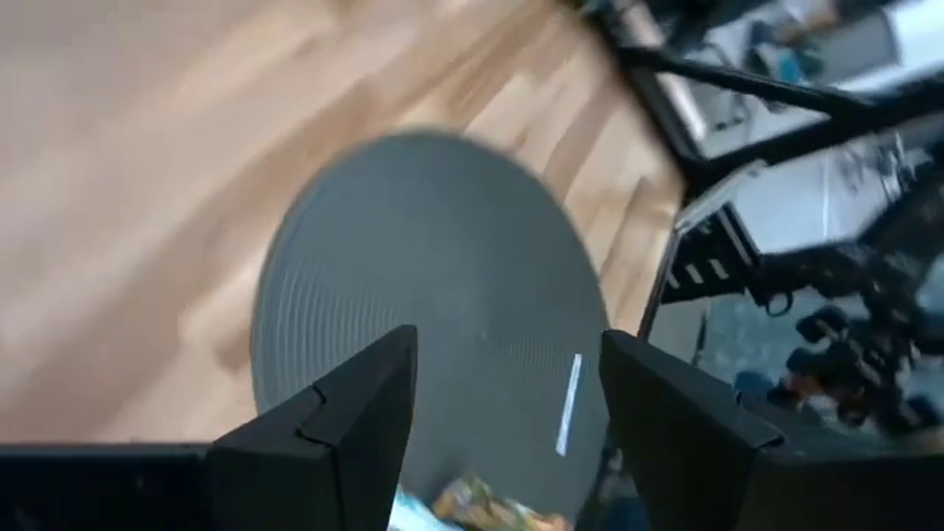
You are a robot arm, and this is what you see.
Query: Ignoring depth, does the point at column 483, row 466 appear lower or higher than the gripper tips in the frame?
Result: lower
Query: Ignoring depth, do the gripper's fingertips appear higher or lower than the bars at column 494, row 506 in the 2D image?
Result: higher
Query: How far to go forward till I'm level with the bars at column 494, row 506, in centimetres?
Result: 17.8 cm
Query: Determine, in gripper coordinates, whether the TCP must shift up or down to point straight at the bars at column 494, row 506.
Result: down
